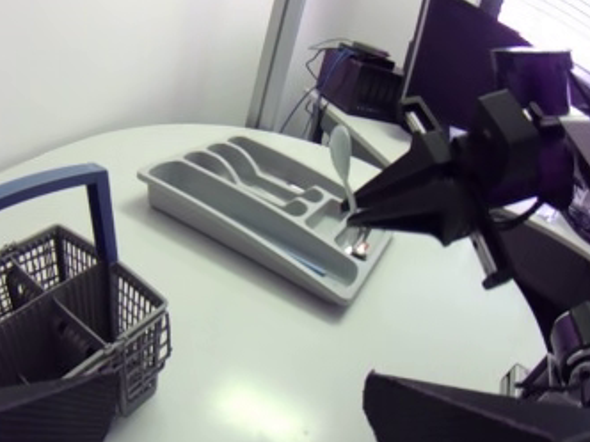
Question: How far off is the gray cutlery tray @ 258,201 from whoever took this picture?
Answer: ~584mm

